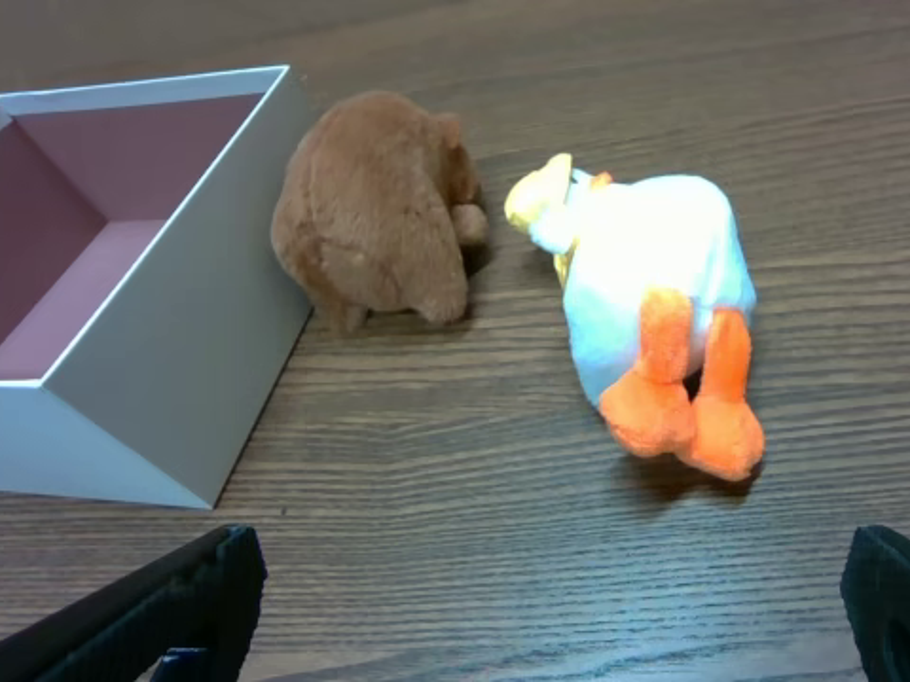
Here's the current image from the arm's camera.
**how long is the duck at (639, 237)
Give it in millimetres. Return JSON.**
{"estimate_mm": 128}

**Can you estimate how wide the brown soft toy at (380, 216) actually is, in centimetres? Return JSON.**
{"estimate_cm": 10}

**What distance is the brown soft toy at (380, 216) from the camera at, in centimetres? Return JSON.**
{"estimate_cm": 26}

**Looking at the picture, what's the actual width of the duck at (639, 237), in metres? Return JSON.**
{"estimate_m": 0.07}

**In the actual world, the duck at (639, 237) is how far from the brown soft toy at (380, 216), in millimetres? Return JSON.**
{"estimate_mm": 113}

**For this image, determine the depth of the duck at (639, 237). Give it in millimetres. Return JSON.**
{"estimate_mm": 215}

